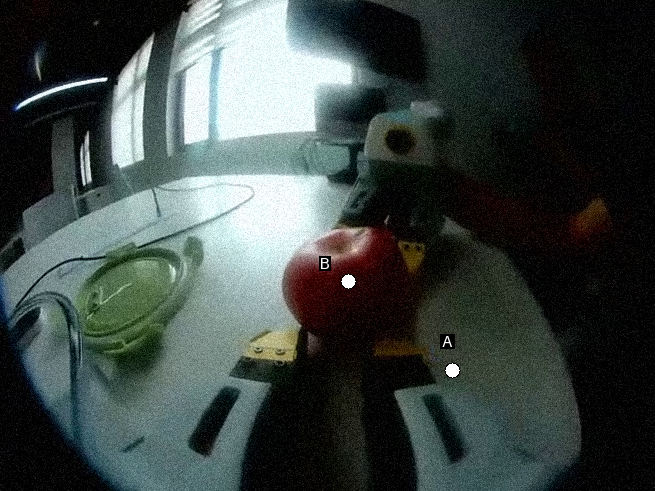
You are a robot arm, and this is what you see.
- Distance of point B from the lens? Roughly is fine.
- 4 inches.
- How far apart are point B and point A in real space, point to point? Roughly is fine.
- 3 inches.
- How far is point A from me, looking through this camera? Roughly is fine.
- 4 inches.
